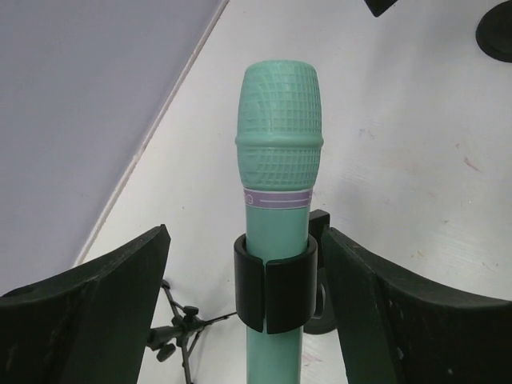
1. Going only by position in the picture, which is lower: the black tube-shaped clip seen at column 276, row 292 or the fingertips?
The black tube-shaped clip seen at column 276, row 292.
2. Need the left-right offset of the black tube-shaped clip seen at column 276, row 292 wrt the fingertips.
1.5 centimeters to the right.
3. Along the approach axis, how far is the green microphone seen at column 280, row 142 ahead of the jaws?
About 3.3 centimeters.
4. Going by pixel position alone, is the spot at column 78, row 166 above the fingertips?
Yes.
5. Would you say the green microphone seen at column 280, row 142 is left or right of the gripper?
Right.
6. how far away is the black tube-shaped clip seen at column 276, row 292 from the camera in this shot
About 15.5 centimeters.
